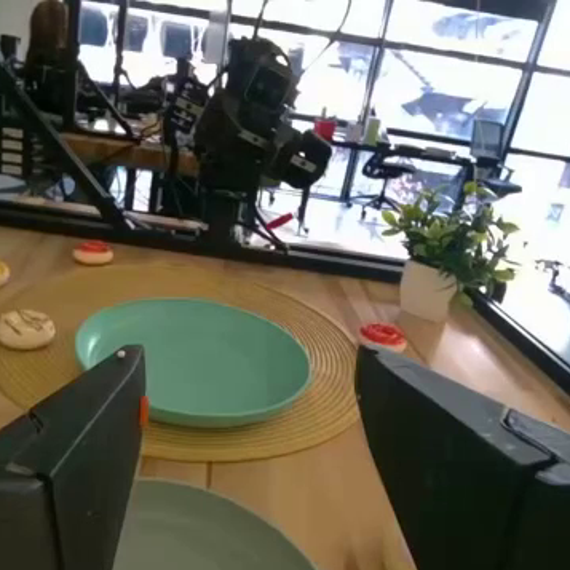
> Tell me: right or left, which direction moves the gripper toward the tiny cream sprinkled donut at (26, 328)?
left
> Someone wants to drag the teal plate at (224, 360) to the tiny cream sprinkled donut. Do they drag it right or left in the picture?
left
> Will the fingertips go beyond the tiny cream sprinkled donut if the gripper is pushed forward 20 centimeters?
No.
